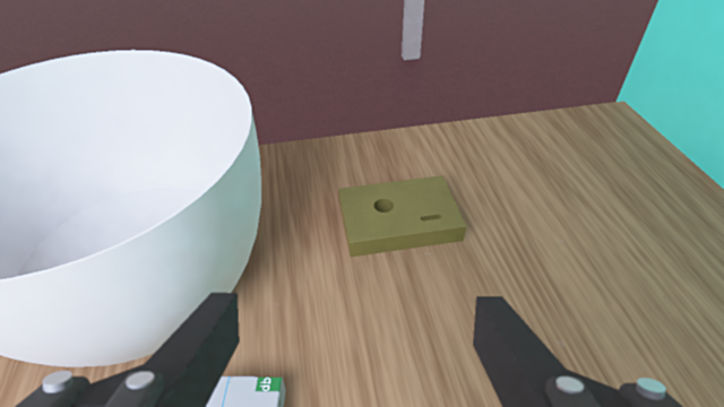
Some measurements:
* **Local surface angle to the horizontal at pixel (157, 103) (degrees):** 85°
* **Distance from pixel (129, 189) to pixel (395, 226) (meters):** 0.268 m
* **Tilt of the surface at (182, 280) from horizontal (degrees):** 84°
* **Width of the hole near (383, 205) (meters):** 0.018 m
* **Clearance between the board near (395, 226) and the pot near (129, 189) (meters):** 0.075 m
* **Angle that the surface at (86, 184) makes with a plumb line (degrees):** 23°
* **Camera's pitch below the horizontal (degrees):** 44°
